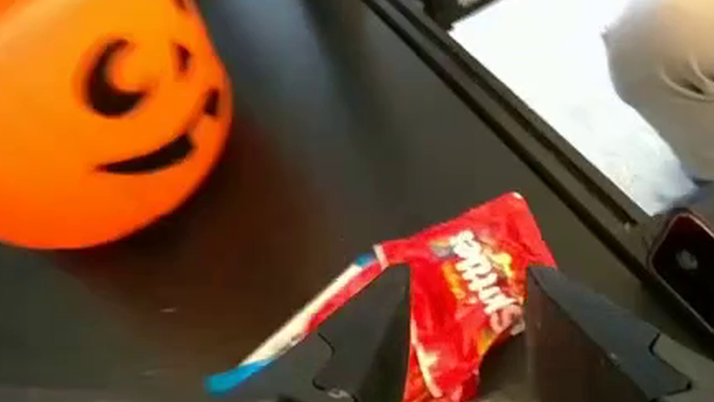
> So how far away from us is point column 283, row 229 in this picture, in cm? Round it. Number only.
28
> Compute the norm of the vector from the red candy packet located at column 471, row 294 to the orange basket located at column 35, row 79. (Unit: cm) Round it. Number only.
18
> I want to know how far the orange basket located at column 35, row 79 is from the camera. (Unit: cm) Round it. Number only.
19
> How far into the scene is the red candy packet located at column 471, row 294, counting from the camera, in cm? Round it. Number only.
21
